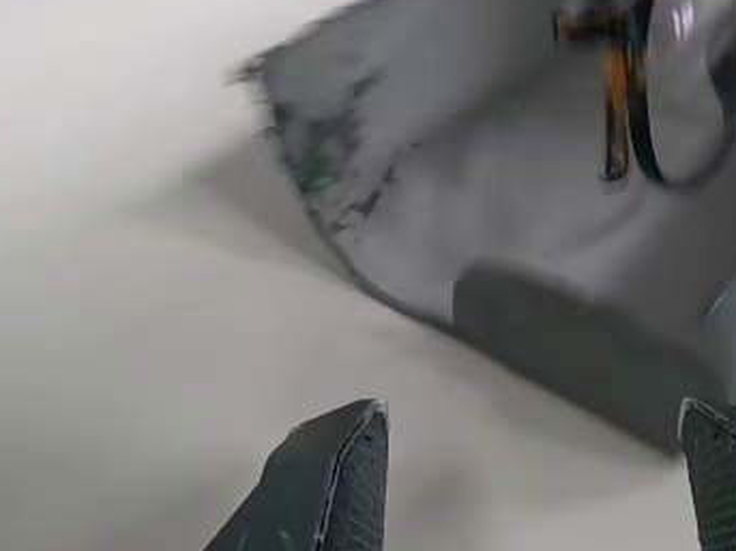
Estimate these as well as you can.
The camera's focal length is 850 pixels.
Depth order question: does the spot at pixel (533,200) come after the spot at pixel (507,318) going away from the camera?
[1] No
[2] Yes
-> 2
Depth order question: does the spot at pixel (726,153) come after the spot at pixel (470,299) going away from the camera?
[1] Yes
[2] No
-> 1
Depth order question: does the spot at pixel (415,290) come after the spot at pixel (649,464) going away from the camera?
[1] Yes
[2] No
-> 1
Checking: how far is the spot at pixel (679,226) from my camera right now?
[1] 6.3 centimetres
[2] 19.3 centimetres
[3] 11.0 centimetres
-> 2
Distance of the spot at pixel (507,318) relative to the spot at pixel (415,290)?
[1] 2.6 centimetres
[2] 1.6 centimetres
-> 1
